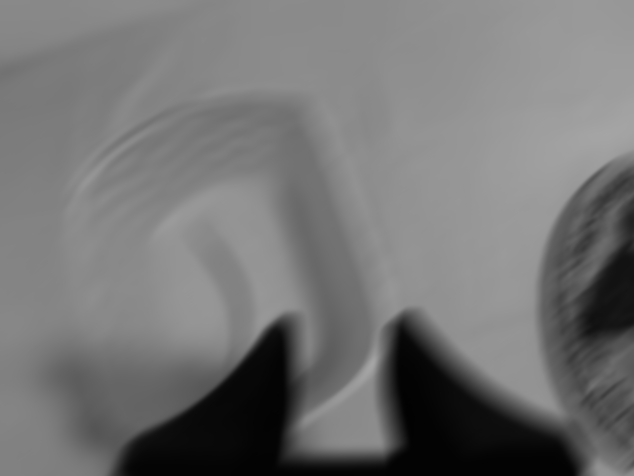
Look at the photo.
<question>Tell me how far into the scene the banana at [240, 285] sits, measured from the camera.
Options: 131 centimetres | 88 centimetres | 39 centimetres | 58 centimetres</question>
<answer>39 centimetres</answer>
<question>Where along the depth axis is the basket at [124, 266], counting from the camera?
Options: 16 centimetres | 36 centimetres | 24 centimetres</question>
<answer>36 centimetres</answer>
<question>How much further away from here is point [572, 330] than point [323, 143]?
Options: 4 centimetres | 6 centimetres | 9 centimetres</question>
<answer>6 centimetres</answer>
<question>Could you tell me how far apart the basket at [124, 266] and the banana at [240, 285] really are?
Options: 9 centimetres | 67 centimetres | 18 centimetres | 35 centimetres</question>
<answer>9 centimetres</answer>
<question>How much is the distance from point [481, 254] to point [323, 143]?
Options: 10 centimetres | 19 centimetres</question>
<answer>19 centimetres</answer>
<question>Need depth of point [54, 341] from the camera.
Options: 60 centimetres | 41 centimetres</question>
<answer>41 centimetres</answer>
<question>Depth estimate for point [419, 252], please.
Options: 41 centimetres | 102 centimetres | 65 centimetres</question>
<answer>41 centimetres</answer>
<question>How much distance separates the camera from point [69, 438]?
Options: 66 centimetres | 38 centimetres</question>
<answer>38 centimetres</answer>
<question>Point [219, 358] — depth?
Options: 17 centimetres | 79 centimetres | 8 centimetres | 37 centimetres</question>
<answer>37 centimetres</answer>
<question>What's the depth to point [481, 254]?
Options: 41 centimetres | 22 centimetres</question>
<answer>41 centimetres</answer>
